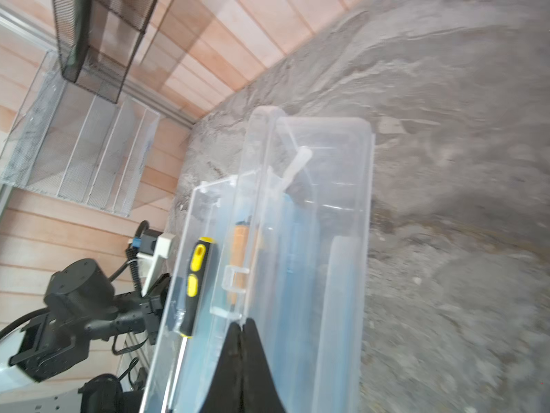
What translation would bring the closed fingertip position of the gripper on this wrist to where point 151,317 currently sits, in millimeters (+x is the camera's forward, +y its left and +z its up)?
(207, 157, -96)

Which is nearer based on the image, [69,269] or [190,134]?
[69,269]

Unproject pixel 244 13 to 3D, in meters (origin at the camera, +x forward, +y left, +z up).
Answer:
(0.458, 0.064, 0.367)

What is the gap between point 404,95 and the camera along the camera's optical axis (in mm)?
293

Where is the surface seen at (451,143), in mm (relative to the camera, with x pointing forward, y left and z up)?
(247, -163, 56)

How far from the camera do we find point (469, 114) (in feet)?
0.80

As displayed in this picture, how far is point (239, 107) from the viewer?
0.59m

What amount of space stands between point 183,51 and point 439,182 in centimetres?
62.4

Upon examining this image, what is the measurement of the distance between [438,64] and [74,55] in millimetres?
669

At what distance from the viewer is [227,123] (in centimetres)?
62.2

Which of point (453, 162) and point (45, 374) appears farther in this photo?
point (45, 374)

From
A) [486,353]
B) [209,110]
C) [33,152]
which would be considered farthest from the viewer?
[209,110]

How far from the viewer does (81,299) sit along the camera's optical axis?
273 millimetres

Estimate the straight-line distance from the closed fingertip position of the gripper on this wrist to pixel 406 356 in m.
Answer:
0.20

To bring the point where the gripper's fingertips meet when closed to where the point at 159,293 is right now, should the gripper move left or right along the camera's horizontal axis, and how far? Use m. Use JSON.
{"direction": "left", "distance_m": 0.150}

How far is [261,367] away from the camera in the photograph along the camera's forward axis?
0.227 feet

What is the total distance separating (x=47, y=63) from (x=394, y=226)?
2.769 ft

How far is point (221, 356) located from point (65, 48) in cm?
66.7

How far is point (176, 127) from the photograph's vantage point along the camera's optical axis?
33.60 inches

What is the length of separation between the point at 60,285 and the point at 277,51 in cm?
57.8

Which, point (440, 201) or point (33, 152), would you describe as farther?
point (33, 152)

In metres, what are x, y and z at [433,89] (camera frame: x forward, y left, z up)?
(0.272, -0.164, 0.116)

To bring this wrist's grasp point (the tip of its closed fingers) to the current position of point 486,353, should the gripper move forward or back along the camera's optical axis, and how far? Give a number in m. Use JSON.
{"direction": "forward", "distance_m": 0.101}

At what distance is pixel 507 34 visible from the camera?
0.24 meters

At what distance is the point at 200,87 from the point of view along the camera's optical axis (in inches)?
26.87

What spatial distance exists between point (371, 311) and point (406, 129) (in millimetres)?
186

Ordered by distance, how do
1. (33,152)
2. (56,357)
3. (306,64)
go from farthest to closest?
(33,152), (306,64), (56,357)
